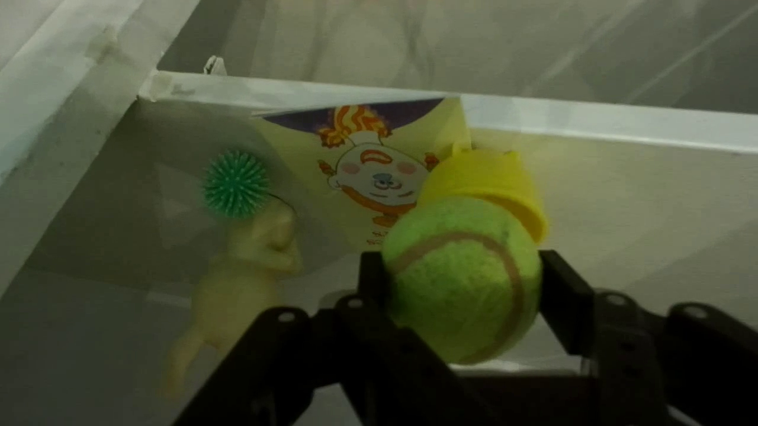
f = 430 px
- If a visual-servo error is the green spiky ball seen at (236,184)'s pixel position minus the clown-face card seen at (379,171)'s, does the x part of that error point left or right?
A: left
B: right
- A
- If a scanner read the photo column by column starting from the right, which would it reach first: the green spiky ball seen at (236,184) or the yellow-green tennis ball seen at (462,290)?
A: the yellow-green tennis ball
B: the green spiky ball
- A
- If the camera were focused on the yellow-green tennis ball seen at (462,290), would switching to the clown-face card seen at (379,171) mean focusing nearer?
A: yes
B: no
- B
